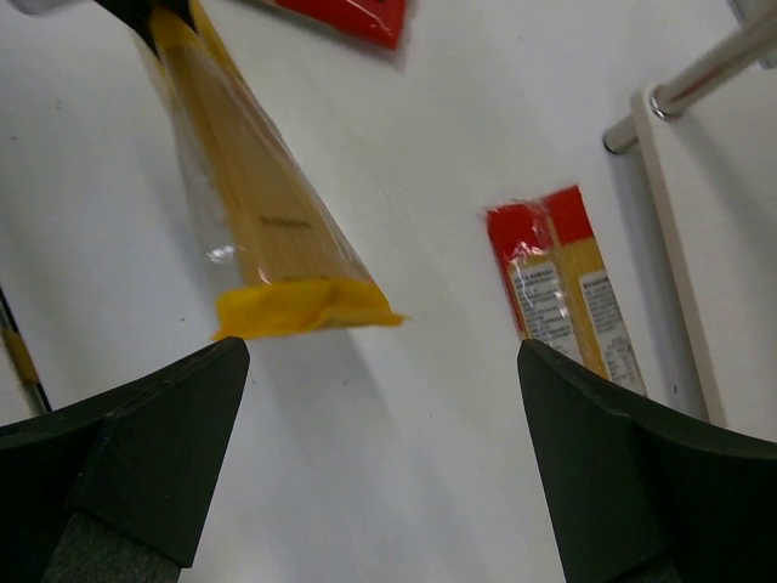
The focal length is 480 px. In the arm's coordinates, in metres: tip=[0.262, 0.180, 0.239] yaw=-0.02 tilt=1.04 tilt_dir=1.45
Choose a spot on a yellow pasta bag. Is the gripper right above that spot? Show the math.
Yellow pasta bag: at (287, 273)
Where the gripper would land: (345, 358)
Error right in the image ≈ -0.033 m
Error up in the image ≈ 0.030 m
Image right, in the arm's axes = (cos(yaw), sin(yaw)) = (cos(-0.02), sin(-0.02)) = (1.000, -0.020)
Image up, in the arm's axes = (-sin(yaw), cos(yaw)) = (0.020, 1.000)
Move = error right × image right + error up × image up = -0.033 × (1.000, -0.020) + 0.030 × (0.020, 1.000) = (-0.032, 0.031) m
New position = tip + move = (0.262, 0.180) + (-0.032, 0.031) = (0.230, 0.211) m
Length of the move = √((-0.032)² + 0.031²) = 0.045 m
Lined up (within 0.02 m)? 0.045 ≥ 0.02, so no
